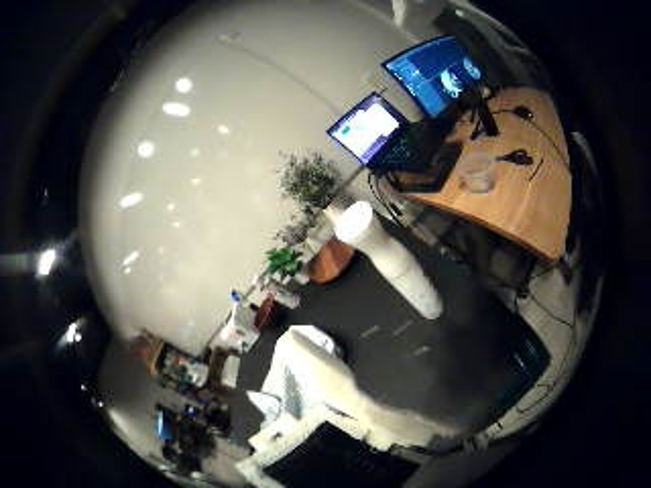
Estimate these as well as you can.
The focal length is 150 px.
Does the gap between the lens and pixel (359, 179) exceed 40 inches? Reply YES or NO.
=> NO.
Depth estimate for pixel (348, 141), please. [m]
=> ~0.559 meters.
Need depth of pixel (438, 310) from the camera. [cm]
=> ~22.8 centimeters.
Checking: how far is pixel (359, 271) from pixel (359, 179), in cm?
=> ~50.5 centimeters.
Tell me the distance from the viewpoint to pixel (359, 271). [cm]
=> ~51.8 centimeters.
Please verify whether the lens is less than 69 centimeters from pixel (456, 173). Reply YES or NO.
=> YES.
